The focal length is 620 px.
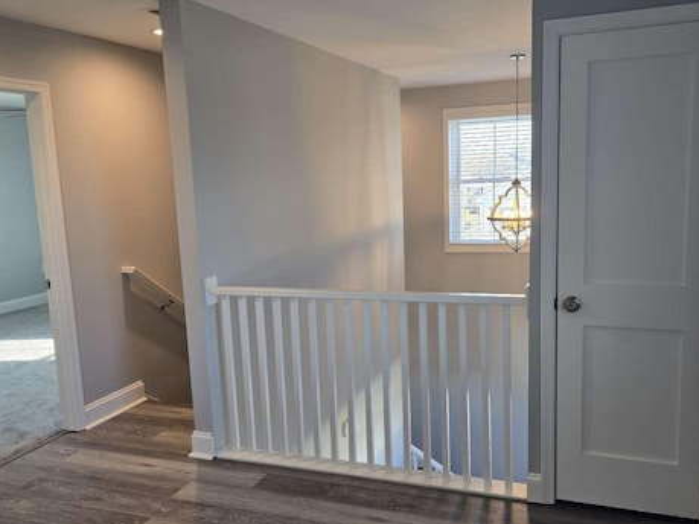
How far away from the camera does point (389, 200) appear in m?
5.92

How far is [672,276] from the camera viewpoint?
96.1 inches

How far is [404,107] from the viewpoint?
21.7 feet

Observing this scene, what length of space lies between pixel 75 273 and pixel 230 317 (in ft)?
3.84

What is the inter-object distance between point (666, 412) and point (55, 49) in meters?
3.76

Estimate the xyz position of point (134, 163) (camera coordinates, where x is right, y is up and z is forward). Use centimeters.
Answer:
(-147, 67, 433)

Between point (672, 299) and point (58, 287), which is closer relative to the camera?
point (672, 299)

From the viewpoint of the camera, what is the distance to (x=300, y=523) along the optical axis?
8.86 ft

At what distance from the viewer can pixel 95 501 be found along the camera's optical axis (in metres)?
2.99

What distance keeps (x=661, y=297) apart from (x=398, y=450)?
3442 mm

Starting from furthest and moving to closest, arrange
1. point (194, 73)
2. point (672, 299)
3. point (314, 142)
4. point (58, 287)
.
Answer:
point (314, 142), point (58, 287), point (194, 73), point (672, 299)

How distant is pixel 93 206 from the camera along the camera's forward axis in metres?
4.01

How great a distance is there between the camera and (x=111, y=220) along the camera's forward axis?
4.16 metres

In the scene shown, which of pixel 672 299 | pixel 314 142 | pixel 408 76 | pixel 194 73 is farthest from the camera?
pixel 408 76

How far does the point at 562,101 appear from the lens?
252 cm

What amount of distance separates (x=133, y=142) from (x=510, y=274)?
393cm

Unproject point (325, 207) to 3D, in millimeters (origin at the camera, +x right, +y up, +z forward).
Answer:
(-178, 401, 4646)

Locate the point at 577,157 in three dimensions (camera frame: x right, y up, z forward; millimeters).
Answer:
(940, 428, 2521)

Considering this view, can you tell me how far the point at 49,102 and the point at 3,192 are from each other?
5.06 m

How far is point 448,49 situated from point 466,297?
2.45 m

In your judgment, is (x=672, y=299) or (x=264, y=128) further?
(x=264, y=128)

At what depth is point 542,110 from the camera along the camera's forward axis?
256cm

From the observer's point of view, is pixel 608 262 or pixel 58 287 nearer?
pixel 608 262
